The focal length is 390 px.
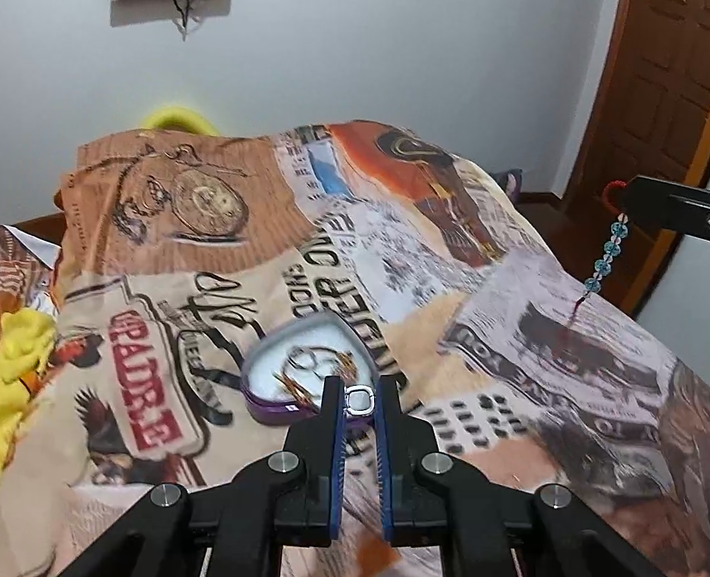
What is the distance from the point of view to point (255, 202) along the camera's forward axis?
0.60m

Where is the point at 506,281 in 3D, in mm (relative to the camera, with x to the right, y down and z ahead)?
(169, -8, 408)

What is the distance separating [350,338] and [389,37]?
1.38 meters

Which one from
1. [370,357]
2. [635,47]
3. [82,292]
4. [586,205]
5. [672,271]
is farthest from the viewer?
[586,205]

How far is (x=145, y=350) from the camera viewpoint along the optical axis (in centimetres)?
28.4

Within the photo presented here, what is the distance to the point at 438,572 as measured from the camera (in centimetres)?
15.3

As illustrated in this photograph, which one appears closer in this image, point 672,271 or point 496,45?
point 672,271

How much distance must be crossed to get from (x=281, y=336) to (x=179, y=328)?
10.0 cm

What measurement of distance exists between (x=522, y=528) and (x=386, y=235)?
0.42m

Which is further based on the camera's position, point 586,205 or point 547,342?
point 586,205

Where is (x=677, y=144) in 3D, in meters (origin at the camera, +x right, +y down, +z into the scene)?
(1.527, -0.693, 1.243)

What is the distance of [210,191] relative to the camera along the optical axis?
1.839 ft

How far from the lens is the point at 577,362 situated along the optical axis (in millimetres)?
315

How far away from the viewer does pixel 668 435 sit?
0.724 feet

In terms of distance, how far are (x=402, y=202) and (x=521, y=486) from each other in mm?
507

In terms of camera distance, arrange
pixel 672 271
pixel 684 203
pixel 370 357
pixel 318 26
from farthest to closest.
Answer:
pixel 318 26 > pixel 672 271 > pixel 370 357 > pixel 684 203

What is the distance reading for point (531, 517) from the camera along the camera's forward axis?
0.06 m

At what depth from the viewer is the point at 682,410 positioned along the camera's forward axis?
249mm

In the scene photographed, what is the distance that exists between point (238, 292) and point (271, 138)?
51.3cm

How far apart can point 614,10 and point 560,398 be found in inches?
88.72

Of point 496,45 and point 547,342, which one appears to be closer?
point 547,342

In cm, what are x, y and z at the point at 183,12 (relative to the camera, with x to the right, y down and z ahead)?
(-56.5, -90.5, 92.2)

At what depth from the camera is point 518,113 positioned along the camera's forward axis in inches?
66.07
